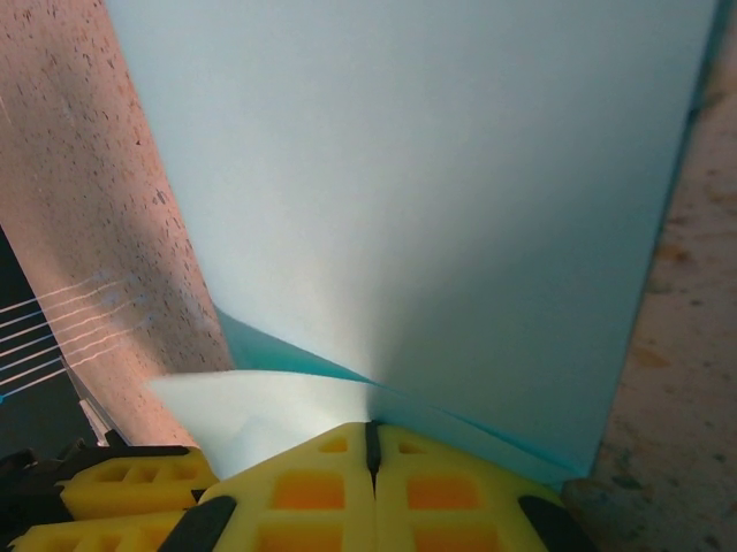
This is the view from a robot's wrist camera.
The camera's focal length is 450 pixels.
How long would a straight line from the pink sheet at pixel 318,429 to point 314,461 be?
I don't see the pink sheet anywhere in the frame.
